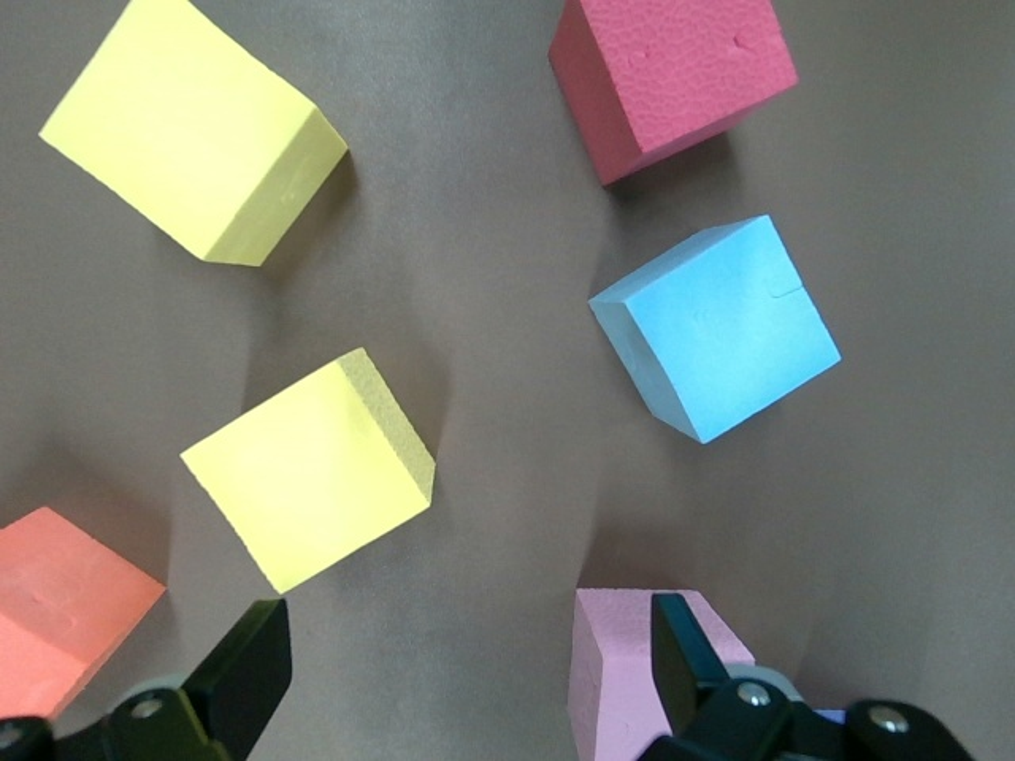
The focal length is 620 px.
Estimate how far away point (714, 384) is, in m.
0.219
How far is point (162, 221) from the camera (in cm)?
19.5
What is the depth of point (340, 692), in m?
0.281
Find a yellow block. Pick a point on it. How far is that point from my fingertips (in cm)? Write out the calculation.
Where the fingertips would meet: at (470, 606), depth ≈ 16.4 cm
Yellow block: at (206, 141), depth ≈ 19.2 cm
Ahead = object depth − fingertip depth = 19.2 − 16.4 = 2.8 cm
Right of the fingertips ≈ -8.5 cm
Down from the fingertips ≈ -13.6 cm
Distance = √(ahead² + right² + down²) = √(2.8² + (-8.5)² + (-13.6)²) = 16.3 cm
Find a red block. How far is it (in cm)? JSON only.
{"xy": [75, 598], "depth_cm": 23.1}
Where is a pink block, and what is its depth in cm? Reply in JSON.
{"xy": [657, 75], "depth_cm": 20.3}
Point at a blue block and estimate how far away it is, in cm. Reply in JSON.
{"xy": [717, 332], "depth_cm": 21.6}
